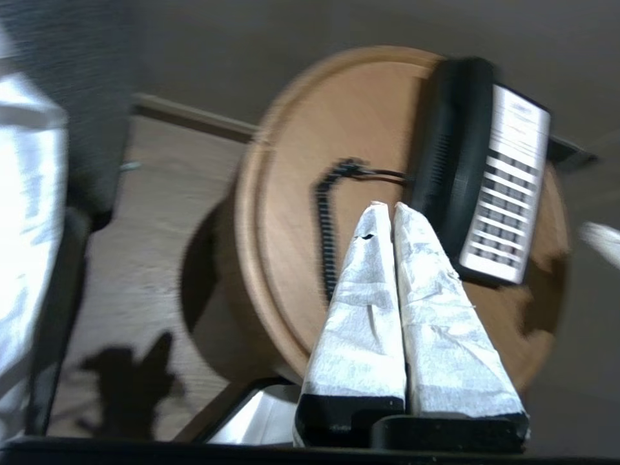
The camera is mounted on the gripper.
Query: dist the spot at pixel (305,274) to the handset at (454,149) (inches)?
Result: A string stretched from the spot at pixel (305,274) to the handset at (454,149) would measure 7.5 inches.
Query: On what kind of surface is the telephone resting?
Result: The telephone is resting on a round wooden table.
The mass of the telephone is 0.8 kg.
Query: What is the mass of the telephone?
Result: 0.8 kg
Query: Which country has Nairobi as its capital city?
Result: Nairobi is the capital city of Kenya.
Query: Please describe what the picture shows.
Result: The picture shows a gripper with two white-covered fingers above a round wooden table that holds a black corded telephone with a pale keypad panel, with part of a bed-like piece of furniture at the left.
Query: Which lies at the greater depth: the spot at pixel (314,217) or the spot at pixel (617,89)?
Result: When the spot at pixel (314,217) and the spot at pixel (617,89) are compared by camera distance, the farther is the spot at pixel (617,89).
